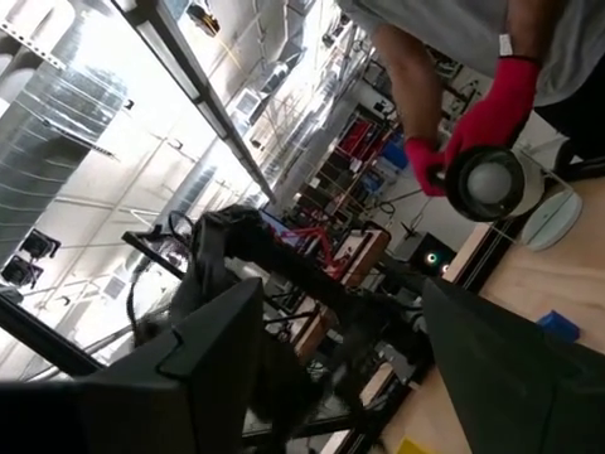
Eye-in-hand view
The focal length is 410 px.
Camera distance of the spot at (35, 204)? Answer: roughly 2.65 m
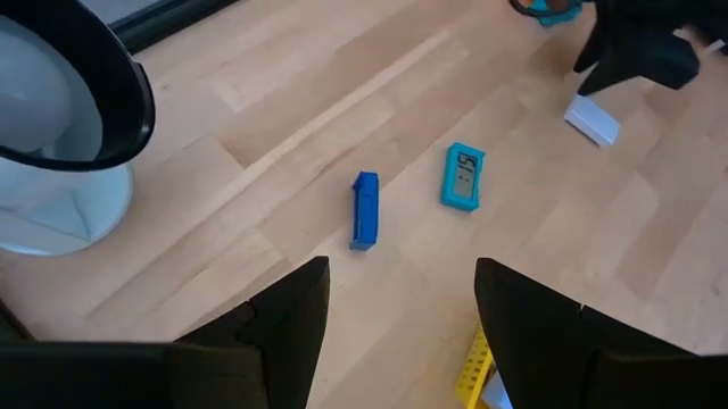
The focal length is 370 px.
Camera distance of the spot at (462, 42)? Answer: roughly 0.43 m
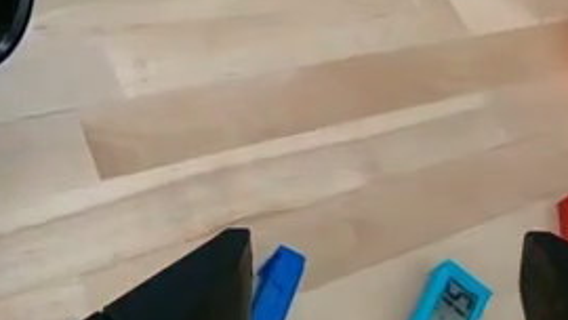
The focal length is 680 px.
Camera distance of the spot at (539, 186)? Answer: roughly 0.48 m
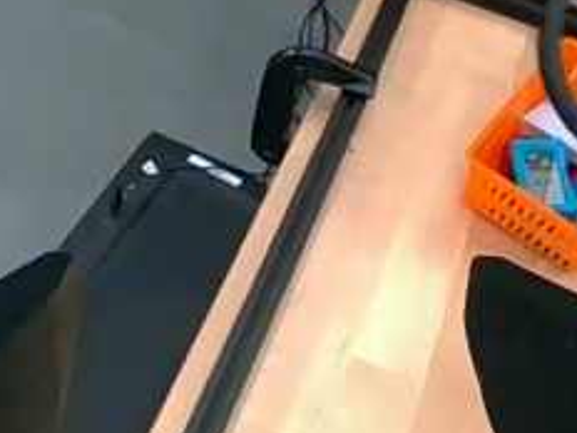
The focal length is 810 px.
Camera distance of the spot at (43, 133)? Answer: roughly 1.60 m
